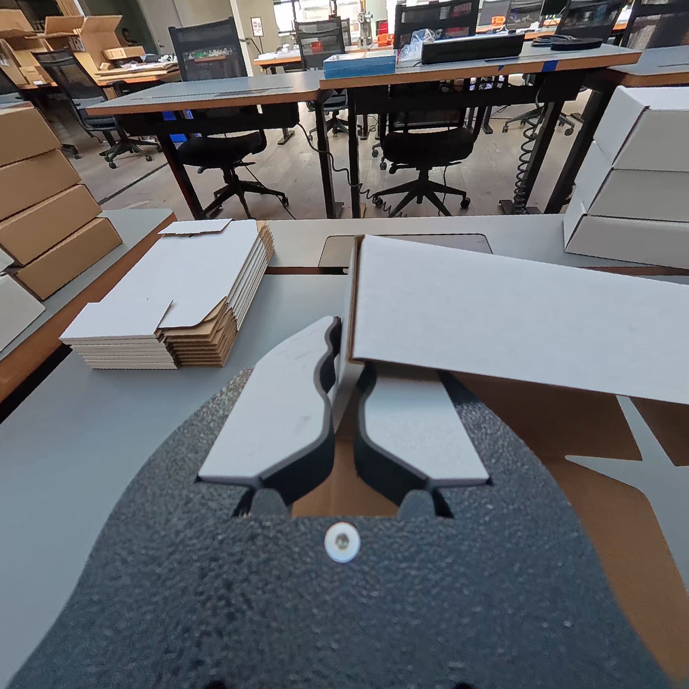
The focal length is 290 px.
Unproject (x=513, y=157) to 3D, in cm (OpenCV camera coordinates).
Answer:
(158.5, -175.7, 271.4)

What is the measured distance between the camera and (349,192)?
2.508 metres

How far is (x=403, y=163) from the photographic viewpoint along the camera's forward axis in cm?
173.2

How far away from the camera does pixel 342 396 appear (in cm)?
11.9

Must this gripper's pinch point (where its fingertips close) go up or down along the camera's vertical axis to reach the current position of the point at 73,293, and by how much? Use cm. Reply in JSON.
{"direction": "up", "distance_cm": 5.8}

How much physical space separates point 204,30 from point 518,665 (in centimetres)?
284.2

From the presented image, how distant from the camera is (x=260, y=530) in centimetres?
5.1

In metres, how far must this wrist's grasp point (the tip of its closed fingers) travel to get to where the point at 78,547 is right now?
0.256

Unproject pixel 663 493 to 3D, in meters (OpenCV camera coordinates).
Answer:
(0.226, 0.105, 0.204)

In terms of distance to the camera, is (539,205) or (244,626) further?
(539,205)

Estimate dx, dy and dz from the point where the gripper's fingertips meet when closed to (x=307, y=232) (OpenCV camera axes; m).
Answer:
(-0.064, -0.186, 0.366)

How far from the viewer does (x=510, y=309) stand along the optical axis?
0.093 meters

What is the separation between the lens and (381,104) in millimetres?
1315

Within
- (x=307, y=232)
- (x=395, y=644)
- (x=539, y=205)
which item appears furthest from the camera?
(x=539, y=205)

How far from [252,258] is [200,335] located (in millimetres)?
149

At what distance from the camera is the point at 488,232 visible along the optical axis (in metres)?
0.466

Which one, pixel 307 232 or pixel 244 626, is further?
pixel 307 232

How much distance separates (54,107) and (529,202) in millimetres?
5722

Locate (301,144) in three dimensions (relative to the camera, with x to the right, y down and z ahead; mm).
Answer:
(-521, -2456, 3542)

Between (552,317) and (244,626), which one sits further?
(552,317)

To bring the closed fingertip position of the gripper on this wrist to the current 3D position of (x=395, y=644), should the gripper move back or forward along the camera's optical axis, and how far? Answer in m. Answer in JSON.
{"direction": "back", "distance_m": 0.104}

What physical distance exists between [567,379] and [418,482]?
0.058 m

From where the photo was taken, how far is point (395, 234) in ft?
1.586

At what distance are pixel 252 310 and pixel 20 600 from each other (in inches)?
11.74

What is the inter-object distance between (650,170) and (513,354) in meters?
0.414

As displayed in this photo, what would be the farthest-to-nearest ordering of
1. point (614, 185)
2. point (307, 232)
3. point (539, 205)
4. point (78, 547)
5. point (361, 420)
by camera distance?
point (539, 205), point (307, 232), point (614, 185), point (78, 547), point (361, 420)

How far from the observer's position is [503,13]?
13.343 ft
